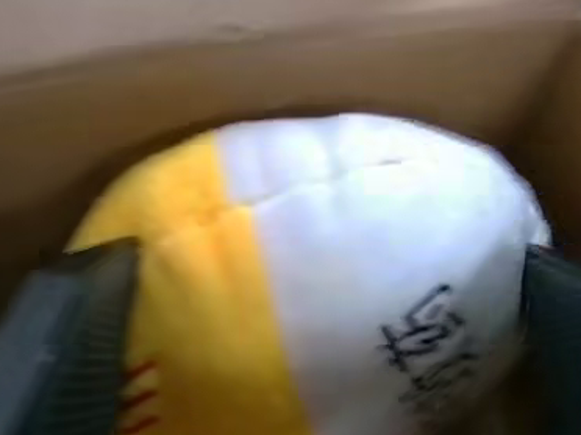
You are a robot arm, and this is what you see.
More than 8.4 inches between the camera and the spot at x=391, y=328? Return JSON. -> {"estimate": false}
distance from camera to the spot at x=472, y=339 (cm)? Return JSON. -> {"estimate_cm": 9.8}
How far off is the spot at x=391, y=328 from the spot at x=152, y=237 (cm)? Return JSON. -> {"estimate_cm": 4.1}
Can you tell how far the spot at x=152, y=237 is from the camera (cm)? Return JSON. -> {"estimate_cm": 10.0}
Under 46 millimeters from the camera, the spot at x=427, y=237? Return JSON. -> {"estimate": false}
